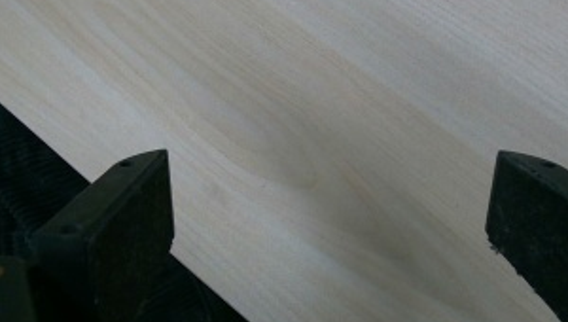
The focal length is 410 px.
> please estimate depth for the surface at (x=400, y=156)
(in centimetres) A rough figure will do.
around 16 cm
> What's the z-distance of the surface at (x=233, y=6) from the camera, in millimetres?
around 169 mm
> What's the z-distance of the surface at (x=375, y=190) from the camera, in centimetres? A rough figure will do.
around 16 cm
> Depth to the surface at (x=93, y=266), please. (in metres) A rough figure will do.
around 0.06 m
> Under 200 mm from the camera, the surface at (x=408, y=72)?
yes
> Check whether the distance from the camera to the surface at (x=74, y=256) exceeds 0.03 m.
yes
